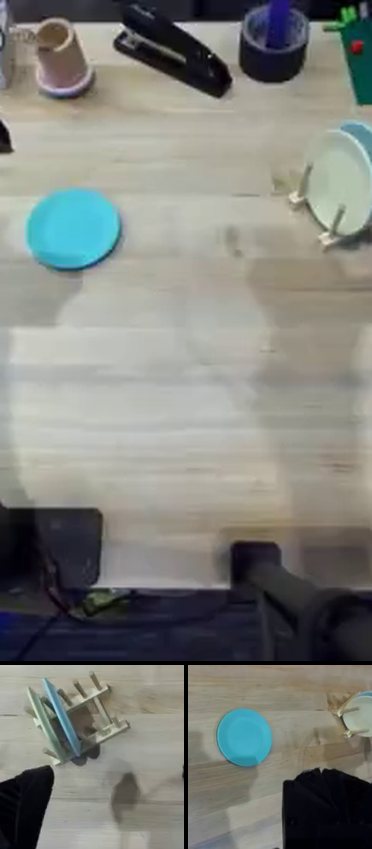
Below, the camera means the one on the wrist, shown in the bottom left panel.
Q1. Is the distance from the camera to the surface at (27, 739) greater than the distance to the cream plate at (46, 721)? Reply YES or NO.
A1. YES.

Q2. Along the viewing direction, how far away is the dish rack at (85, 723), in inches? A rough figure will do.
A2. About 18 inches from the camera.

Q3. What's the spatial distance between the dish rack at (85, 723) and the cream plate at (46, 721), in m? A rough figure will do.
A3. Best guess: 0.12 metres.

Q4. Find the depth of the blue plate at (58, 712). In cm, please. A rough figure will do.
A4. Looks like 34 centimetres.

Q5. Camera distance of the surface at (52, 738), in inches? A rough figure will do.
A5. Approximately 14 inches.

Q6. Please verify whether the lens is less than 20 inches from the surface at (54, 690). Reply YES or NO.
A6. YES.

